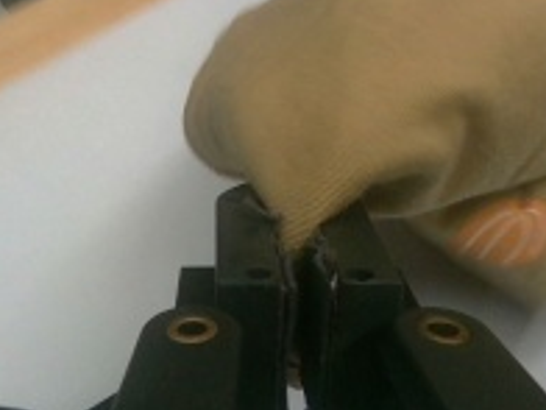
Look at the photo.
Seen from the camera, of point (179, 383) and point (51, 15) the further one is point (51, 15).
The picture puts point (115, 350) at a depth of 251 mm.
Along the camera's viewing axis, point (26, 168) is 313 mm out.
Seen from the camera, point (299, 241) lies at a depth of 97 mm.
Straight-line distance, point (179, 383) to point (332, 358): 25 mm.
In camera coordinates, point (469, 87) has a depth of 108 mm.
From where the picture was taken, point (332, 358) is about 81 mm away.
